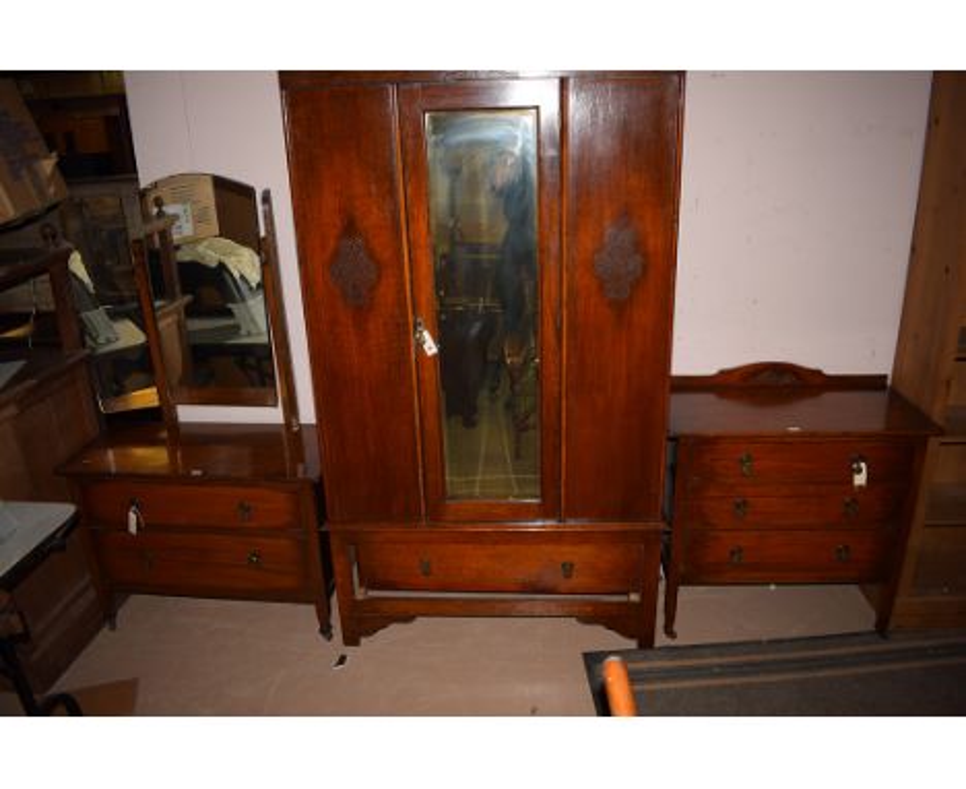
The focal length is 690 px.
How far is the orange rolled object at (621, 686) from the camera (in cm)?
79.2
